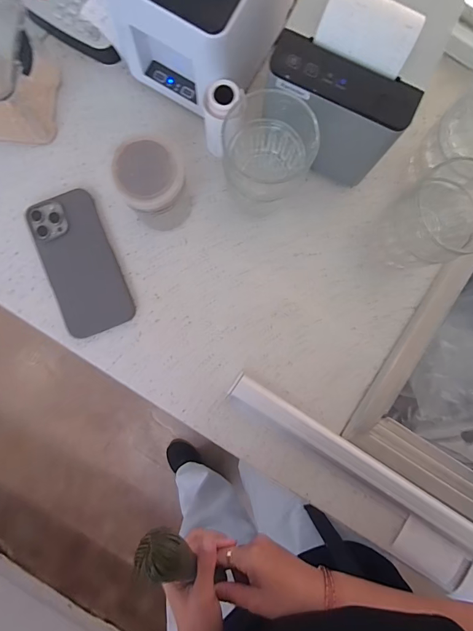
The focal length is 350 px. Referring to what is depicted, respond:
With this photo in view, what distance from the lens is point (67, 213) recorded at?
0.406 metres

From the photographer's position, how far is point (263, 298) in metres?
0.419

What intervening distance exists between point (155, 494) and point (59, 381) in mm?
494

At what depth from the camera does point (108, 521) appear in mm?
1161

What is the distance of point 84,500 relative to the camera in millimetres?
1164

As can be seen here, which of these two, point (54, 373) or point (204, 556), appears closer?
point (204, 556)

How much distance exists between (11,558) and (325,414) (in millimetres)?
1241

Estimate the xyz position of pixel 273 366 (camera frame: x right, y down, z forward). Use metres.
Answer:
(0.044, 0.060, 0.415)

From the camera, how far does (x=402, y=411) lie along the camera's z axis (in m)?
0.616

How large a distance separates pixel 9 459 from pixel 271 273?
1182mm

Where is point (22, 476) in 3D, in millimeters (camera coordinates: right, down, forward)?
(-695, 524, 1145)

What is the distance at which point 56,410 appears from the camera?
1189mm

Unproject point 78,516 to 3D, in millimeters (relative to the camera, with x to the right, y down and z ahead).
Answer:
(-518, 657, 1155)

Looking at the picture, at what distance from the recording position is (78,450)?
46.56 inches

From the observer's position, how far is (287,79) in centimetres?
30.3

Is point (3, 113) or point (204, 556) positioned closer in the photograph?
point (204, 556)

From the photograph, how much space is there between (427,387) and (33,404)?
1.179 m

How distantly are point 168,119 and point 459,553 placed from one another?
24.16 inches

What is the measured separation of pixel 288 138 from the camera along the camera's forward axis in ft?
1.157

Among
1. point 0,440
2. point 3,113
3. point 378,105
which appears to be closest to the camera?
point 378,105

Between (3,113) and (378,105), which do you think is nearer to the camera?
(378,105)

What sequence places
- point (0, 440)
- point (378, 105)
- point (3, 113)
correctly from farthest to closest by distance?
point (0, 440) → point (3, 113) → point (378, 105)

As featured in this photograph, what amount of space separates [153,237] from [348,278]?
0.778 ft
